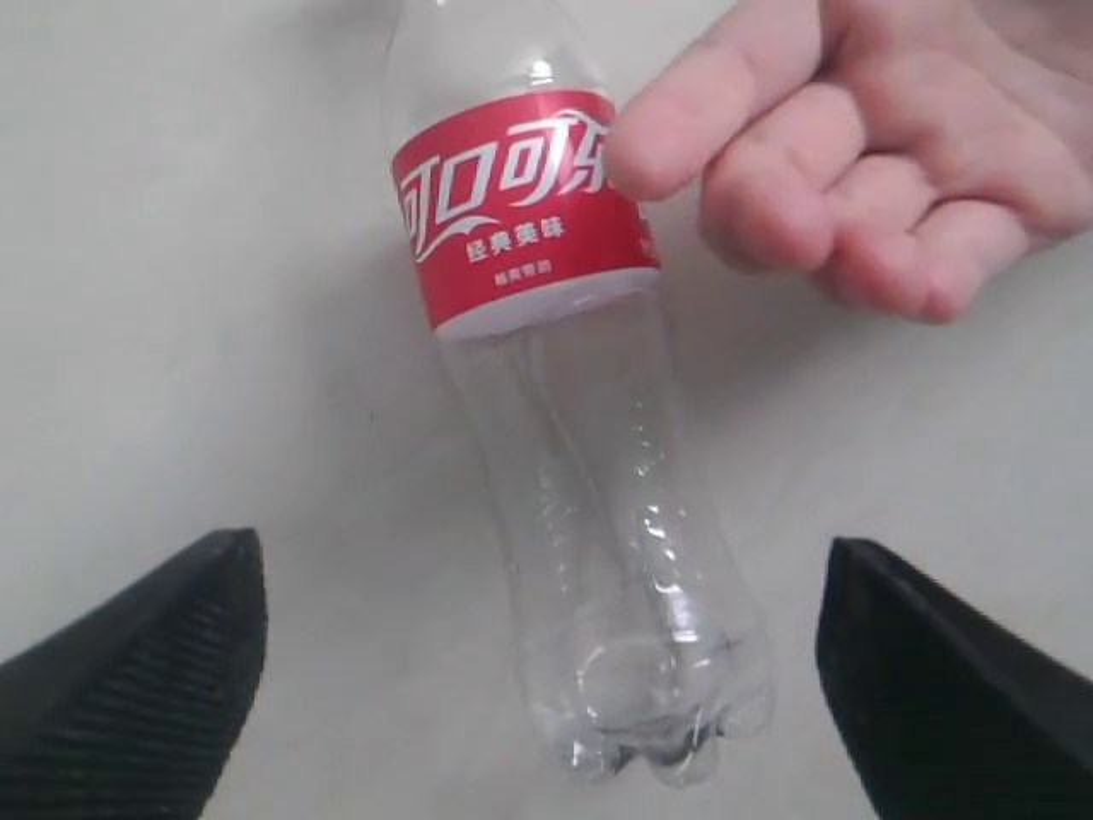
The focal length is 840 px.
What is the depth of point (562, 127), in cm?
20.0
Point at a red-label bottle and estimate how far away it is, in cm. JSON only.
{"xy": [564, 429], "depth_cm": 25.0}
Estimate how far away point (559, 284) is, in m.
0.19
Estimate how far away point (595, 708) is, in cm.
24.2
